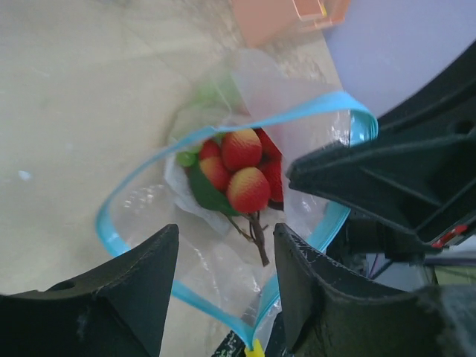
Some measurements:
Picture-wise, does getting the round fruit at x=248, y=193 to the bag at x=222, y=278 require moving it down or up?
down
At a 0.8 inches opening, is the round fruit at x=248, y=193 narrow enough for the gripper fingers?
Nope
